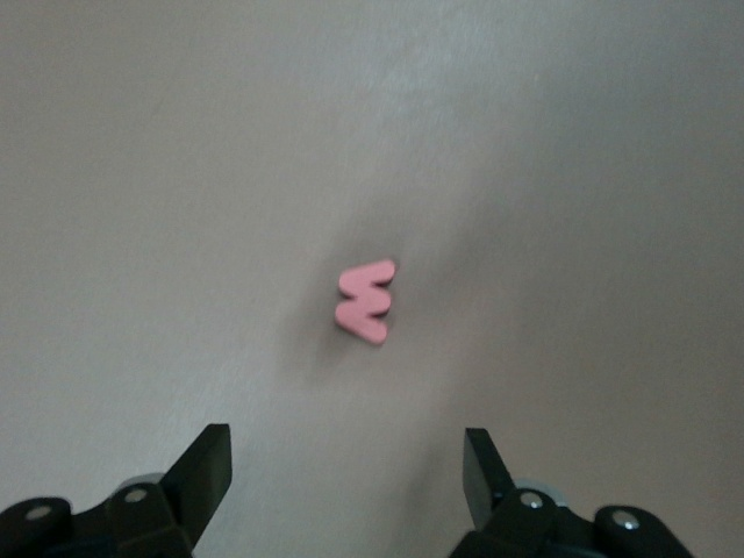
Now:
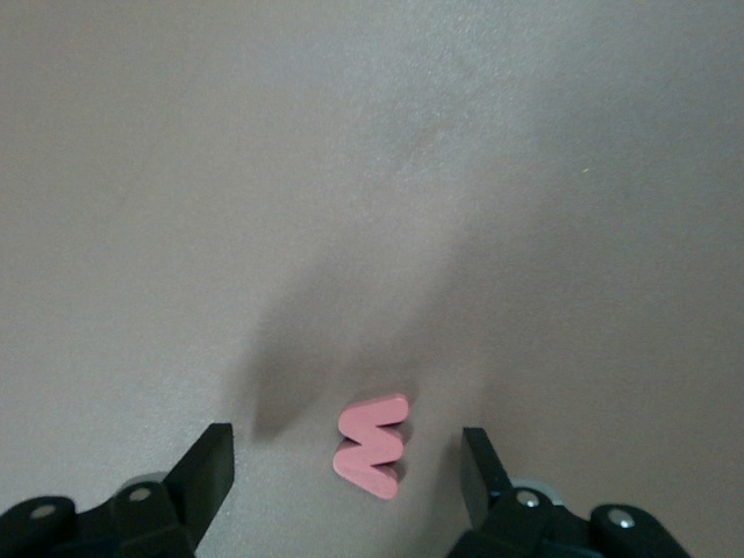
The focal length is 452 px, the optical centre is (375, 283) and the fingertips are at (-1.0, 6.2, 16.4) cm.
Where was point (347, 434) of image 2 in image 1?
[346, 292]
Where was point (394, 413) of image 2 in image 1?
[384, 274]
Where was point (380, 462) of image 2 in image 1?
[373, 313]
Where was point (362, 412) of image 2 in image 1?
[357, 274]
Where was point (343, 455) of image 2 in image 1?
[342, 309]
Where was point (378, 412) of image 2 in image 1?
[371, 274]
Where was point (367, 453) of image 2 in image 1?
[362, 308]
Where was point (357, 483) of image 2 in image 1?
[354, 331]
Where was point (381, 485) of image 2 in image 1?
[374, 333]
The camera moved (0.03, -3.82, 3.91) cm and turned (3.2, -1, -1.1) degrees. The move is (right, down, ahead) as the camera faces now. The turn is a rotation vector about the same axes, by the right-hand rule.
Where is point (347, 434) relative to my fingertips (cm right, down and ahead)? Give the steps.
In image 1: (346, 292)
Lens distortion: small
Without the rotation = (346, 292) rotated by (-3.2, 1, 1.1) degrees = (353, 317)
Disparity in y = 317 - 434 = -117 px
Pixels from centre = 317 - 283 = 34 px
Depth = (focal length * move down - pixels from centre * move ahead) / disparity = (452 * (-3.82) - 34 * 3.91) / (-117) = (-1726.64 - 132.94) / (-117) = -1859.58 / (-117) = 15.9 cm
Right of the camera = (x - centre x) * depth / focal length = (347 - 375) * 15.9 / 452 = -1.0 cm
Down from the camera = (y - centre y) * depth / focal length = (434 - 283) * 15.9 / 452 = 5.3 cm
From the fingertips = (right, down, depth) - fingertips = (-1.0, 5.3, 15.9) - (-1.0, 6.2, 16.4) = (0.0, -0.9, -0.5) cm
Between the fingers? yes
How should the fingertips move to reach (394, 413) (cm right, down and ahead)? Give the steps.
In image 1: (384, 274)
Lens distortion: small
Without the rotation = (384, 274) rotated by (-3.2, 1, 1.1) degrees = (392, 300)
Disparity in y = 300 - 413 = -113 px
Pixels from centre = 300 - 283 = 17 px
Depth = (focal length * move down - pixels from centre * move ahead) / disparity = (452 * (-3.82) - 17 * 3.91) / (-113) = (-1726.64 - 66.47) / (-113) = -1793.11 / (-113) = 15.9 cm
Right of the camera = (x - centre x) * depth / focal length = (394 - 375) * 15.9 / 452 = 0.7 cm
Down from the camera = (y - centre y) * depth / focal length = (413 - 283) * 15.9 / 452 = 4.6 cm
From the fingertips = (right, down, depth) - fingertips = (0.7, 4.6, 15.9) - (-1.0, 6.2, 16.4) = (1.7, -1.6, -0.5) cm
Between the fingers? maybe
